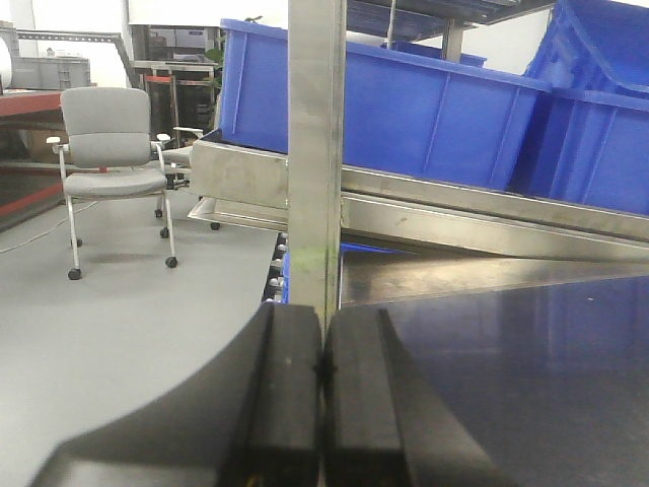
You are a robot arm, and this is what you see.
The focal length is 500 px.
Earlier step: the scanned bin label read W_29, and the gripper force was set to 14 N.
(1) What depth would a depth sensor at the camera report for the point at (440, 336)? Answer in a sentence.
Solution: The depth of the point at (440, 336) is 0.45 m.
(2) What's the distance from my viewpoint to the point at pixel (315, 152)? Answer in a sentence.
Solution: Along the camera's viewing axis, the point at pixel (315, 152) is 0.56 m out.
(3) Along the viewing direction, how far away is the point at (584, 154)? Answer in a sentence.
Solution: Along the camera's viewing axis, the point at (584, 154) is 0.67 m out.
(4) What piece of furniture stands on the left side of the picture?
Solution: A grey chair on casters
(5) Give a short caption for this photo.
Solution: Blue bins on metal shelving in a workspace
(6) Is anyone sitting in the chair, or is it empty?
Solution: The chair is empty.
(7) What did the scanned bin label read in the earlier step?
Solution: The bin label read W_29.
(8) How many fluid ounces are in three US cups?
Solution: 24 fluid ounces
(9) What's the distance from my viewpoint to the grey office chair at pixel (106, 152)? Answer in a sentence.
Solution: From where the picture was taken, the grey office chair at pixel (106, 152) is about 2.52 m away.
